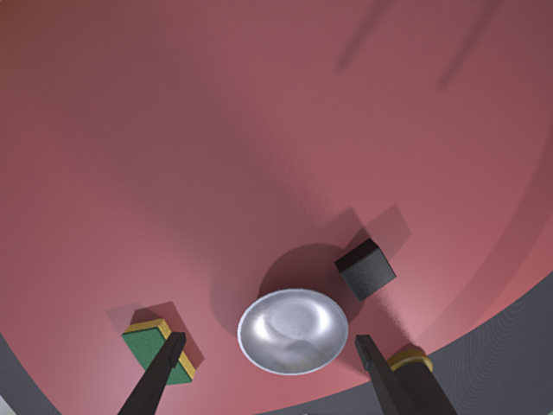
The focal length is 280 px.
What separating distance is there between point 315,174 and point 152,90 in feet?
0.667

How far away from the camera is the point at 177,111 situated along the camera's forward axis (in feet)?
0.901

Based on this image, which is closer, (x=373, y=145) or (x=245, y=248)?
(x=373, y=145)

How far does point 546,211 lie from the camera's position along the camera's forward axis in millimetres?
294

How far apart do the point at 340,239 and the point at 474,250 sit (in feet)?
0.644

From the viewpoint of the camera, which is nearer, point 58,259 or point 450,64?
point 450,64

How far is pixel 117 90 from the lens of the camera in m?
0.268

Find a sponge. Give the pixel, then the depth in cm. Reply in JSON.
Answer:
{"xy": [149, 344], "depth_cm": 30.0}

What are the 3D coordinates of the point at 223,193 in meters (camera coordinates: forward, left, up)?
(0.291, 0.056, 0.015)

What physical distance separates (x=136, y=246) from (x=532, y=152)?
0.556m

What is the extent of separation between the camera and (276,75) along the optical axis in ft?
0.879

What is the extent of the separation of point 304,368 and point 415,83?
36.1cm

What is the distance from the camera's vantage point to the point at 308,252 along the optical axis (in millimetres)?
303

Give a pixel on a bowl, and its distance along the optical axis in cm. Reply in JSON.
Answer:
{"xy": [293, 331], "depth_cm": 31.8}

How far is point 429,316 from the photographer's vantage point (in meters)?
0.322

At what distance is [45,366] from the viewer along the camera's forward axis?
0.354 metres

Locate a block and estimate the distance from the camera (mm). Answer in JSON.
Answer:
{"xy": [365, 269], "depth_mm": 270}

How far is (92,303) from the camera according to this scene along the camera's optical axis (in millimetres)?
320

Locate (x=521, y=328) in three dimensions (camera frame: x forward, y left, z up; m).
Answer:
(1.433, -1.919, -0.951)
